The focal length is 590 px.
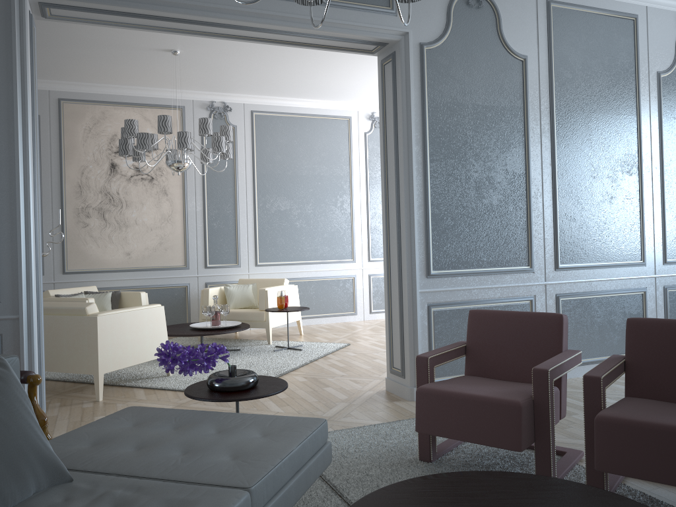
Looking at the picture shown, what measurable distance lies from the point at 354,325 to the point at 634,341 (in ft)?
15.9

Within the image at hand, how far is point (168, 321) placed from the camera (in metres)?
6.51

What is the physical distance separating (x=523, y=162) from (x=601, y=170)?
683mm

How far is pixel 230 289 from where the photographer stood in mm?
6189

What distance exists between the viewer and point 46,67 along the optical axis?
561cm

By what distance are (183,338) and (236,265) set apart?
1.04 m

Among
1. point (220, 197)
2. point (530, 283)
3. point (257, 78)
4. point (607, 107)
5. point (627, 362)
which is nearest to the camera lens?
point (627, 362)

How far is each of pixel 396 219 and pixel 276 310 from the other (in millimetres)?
2051

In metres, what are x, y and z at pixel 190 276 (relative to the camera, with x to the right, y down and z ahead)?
(-1.66, 0.38, 6.60)

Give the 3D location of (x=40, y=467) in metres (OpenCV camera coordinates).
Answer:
(-0.72, 0.54, 1.42)

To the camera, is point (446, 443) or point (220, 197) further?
point (220, 197)

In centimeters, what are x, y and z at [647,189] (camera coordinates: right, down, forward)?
(228, -40, 431)

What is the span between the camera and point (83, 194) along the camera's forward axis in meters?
6.20

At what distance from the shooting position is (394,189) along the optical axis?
3.67 metres

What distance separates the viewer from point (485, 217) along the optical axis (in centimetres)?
375

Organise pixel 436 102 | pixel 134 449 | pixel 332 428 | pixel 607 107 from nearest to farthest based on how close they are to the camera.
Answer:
pixel 134 449 → pixel 332 428 → pixel 436 102 → pixel 607 107

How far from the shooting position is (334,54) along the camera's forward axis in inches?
215

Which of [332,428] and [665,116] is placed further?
[665,116]

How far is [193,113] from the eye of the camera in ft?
21.8

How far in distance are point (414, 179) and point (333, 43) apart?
0.97m

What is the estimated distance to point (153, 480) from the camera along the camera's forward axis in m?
1.50

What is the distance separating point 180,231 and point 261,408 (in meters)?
3.55

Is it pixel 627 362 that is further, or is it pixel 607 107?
pixel 607 107
